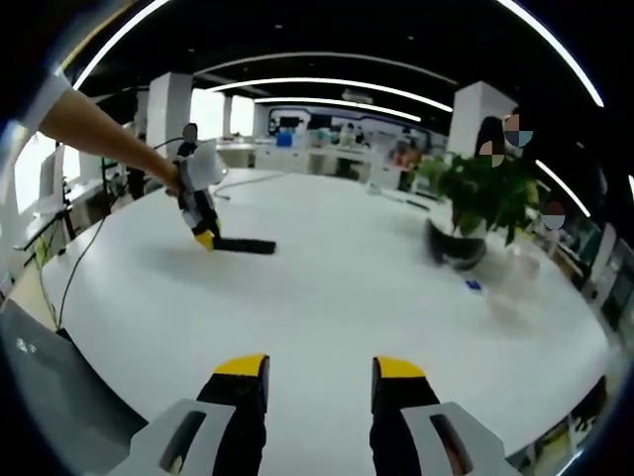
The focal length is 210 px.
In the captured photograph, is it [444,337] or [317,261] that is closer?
[444,337]

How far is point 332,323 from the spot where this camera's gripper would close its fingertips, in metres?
0.155

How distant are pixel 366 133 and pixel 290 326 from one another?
504.9 centimetres

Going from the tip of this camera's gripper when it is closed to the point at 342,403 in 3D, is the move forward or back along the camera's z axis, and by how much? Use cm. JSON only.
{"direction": "forward", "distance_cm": 5.5}

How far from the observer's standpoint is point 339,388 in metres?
0.198

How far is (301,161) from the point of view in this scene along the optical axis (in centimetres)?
249.1

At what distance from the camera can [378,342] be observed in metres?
0.256

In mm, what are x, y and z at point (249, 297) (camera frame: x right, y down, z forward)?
(-103, 62, 299)

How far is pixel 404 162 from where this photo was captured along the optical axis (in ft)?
7.872

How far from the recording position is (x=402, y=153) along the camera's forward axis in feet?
7.947

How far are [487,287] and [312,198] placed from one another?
61.8 centimetres

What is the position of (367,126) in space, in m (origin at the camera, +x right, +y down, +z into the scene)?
(1.151, -3.057, 4.149)

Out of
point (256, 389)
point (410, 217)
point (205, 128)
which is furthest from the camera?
point (205, 128)

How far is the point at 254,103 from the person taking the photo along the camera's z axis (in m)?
4.180

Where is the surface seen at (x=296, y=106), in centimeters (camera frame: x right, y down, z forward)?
(-52.7, -373.5, 423.7)

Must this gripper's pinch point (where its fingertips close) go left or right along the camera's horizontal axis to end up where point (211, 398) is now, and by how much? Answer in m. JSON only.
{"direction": "left", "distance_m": 0.054}

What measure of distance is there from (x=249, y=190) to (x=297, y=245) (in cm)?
44.6

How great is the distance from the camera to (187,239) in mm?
416

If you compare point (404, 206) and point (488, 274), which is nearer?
point (488, 274)

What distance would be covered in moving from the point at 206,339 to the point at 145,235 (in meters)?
0.393

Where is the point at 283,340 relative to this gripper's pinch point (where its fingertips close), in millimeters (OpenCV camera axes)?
(-54, 49, 119)

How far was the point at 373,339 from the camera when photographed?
260 mm

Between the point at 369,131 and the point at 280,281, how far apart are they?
5.025 meters

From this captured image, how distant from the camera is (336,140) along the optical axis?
154.72 inches

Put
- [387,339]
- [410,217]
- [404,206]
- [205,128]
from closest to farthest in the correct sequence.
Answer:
[387,339], [410,217], [404,206], [205,128]

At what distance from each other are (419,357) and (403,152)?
2878mm
